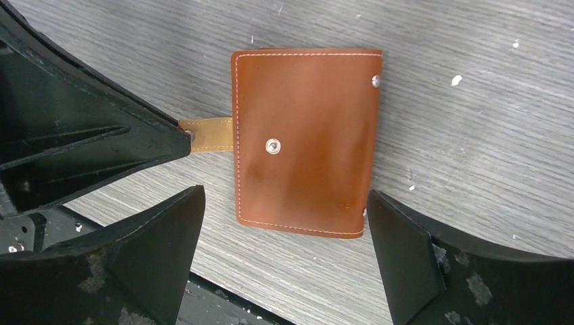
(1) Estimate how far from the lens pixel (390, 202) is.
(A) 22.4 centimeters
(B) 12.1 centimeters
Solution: (B) 12.1 centimeters
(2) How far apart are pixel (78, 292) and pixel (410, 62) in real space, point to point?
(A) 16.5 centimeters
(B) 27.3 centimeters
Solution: (A) 16.5 centimeters
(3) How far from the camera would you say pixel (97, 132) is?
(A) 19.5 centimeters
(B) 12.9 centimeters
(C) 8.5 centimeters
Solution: (B) 12.9 centimeters
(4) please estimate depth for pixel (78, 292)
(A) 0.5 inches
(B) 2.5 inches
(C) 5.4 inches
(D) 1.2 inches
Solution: (B) 2.5 inches
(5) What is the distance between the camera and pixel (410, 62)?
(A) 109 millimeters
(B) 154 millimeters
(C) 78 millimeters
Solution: (B) 154 millimeters
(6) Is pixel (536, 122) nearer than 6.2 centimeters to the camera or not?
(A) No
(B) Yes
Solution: (A) No
